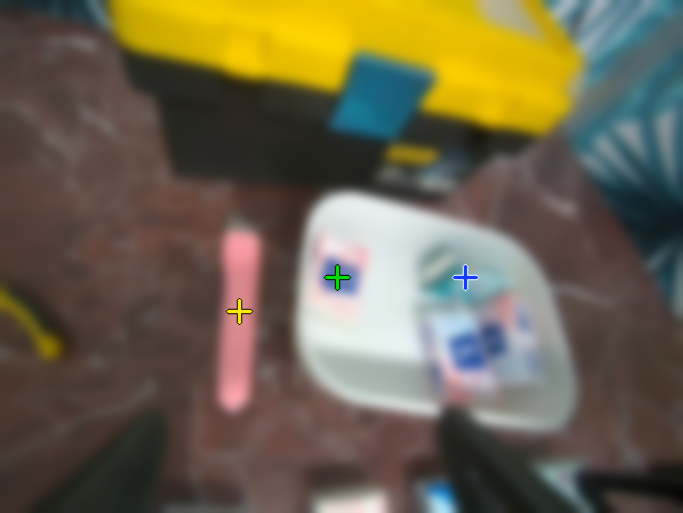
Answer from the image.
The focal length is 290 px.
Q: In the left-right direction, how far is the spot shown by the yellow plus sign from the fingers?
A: 5.3 cm left
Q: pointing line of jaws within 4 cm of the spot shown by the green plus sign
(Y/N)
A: N
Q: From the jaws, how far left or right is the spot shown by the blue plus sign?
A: 15.8 cm right
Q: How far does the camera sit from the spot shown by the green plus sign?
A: approx. 25.9 cm
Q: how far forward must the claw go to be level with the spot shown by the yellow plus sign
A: approx. 13.6 cm
